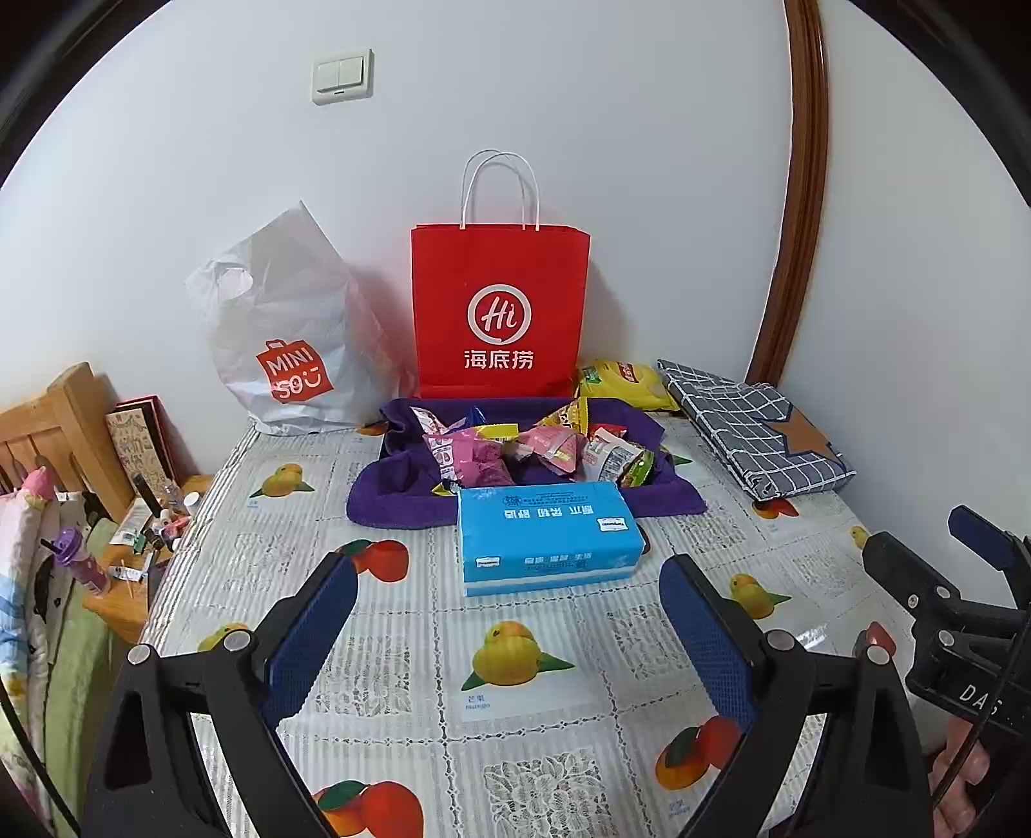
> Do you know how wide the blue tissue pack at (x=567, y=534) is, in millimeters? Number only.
92
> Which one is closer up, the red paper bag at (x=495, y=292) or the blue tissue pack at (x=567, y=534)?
blue tissue pack
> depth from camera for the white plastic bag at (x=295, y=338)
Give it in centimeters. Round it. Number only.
42
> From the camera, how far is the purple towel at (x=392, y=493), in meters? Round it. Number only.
0.41
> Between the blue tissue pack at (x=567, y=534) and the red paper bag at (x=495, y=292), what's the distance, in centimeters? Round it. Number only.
32
